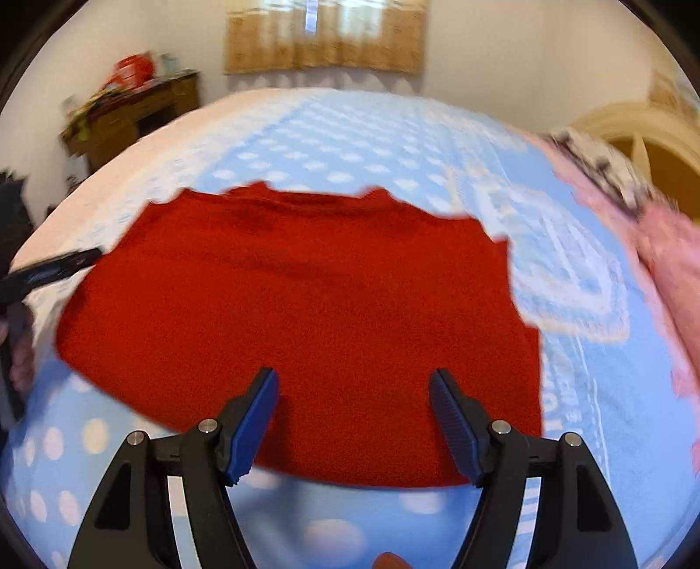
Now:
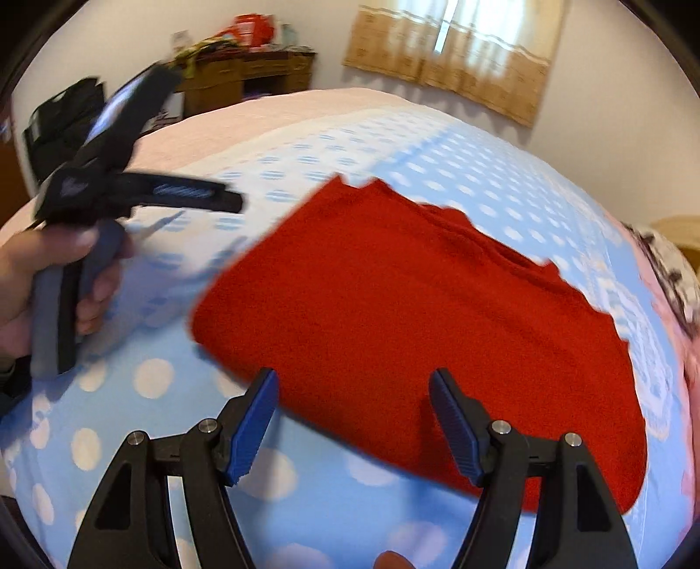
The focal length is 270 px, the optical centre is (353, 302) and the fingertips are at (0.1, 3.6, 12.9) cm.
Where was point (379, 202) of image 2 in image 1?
[184, 207]
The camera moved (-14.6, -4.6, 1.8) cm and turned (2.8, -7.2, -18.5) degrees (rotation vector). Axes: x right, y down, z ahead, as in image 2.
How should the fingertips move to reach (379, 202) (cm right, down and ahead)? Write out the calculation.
In image 1: (184, 207)
Lens distortion: too large to triangulate
Depth ≈ 26.4 cm
Right of the camera ≈ 2.7 cm
Down from the camera ≈ -10.3 cm
From the fingertips = (right, down, depth) - fingertips = (2.7, -10.3, 26.4) - (0.1, 3.6, 12.9) = (2.6, -13.9, 13.5) cm
Between the fingers? no
